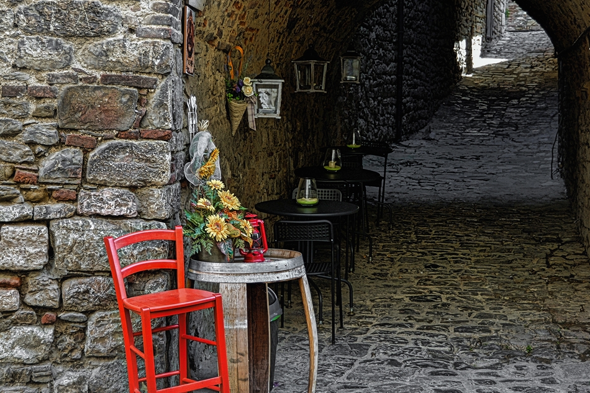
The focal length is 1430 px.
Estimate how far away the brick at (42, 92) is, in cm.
701.4
